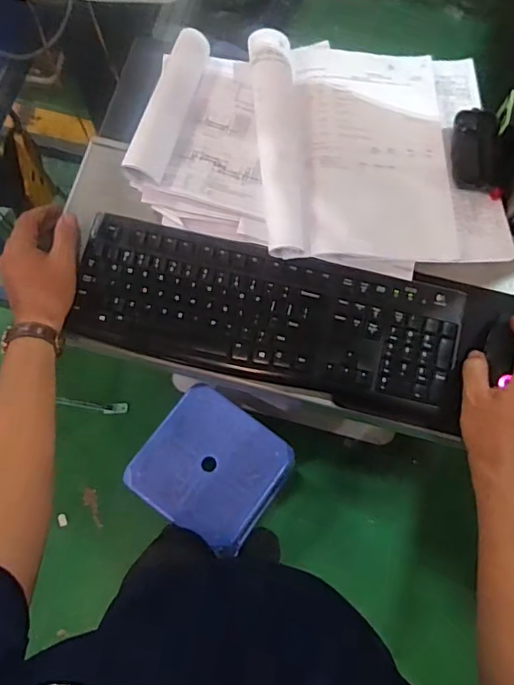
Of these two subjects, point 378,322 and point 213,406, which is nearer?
point 378,322

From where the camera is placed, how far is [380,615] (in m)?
1.466

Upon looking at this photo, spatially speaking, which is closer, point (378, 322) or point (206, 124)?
point (378, 322)

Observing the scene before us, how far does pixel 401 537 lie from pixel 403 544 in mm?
22

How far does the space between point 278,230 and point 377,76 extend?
27.0 centimetres

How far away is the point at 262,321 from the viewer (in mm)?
599

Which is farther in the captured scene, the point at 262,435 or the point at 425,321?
the point at 262,435

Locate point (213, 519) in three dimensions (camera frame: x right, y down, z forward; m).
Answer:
(-0.086, 0.350, 1.053)

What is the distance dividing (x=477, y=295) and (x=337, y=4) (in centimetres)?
199.7

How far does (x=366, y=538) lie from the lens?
1.523m

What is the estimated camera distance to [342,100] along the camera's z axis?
672 millimetres

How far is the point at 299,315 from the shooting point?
59.9 centimetres

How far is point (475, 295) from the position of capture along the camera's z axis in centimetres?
61.7

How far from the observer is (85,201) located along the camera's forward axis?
0.653 metres

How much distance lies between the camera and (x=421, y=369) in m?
0.589

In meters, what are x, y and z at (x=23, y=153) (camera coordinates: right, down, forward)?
(-0.669, -0.542, 1.527)

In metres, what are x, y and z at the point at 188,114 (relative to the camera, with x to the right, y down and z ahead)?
(-0.086, -0.283, 0.662)

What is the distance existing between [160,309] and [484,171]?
1.440 ft

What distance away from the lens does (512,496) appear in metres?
0.514

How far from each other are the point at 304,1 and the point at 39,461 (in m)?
2.230

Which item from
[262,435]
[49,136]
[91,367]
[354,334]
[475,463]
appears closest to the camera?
[475,463]

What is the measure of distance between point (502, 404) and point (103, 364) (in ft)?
4.293

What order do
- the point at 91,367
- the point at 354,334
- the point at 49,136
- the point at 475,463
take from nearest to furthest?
the point at 475,463
the point at 354,334
the point at 91,367
the point at 49,136
